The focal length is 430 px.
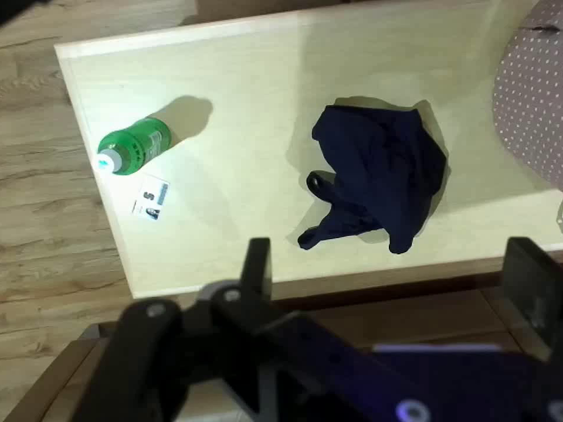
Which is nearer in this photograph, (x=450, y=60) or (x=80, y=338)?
(x=450, y=60)

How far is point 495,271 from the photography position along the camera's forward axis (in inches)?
52.31

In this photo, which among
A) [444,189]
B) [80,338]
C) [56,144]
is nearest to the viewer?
[444,189]

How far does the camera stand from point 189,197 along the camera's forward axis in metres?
0.826

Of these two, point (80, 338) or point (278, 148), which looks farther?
point (80, 338)

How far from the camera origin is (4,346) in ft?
5.037

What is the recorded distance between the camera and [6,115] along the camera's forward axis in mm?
1266

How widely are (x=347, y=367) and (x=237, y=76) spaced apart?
0.718 meters

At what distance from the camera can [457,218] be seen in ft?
2.648

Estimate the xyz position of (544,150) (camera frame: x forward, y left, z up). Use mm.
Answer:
(590, -375, 86)

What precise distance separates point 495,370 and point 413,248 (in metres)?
0.779

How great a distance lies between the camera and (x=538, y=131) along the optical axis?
1.955 feet

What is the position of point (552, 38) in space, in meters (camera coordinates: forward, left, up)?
(0.567, -0.371, 0.237)

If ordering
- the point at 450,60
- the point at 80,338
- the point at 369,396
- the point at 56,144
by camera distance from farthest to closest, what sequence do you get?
the point at 80,338
the point at 56,144
the point at 450,60
the point at 369,396

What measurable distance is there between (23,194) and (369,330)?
109.2 centimetres

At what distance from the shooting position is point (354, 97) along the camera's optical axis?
2.443 ft

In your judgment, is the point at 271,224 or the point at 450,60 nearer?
the point at 450,60

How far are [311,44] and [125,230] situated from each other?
493 mm

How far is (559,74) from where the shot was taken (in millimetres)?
536

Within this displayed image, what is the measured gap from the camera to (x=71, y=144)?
1.282 metres

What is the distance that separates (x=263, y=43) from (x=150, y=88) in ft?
0.689

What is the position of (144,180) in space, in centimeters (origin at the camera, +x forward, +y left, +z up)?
(81.9, 25.3, 5.7)

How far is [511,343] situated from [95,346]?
3.797 feet
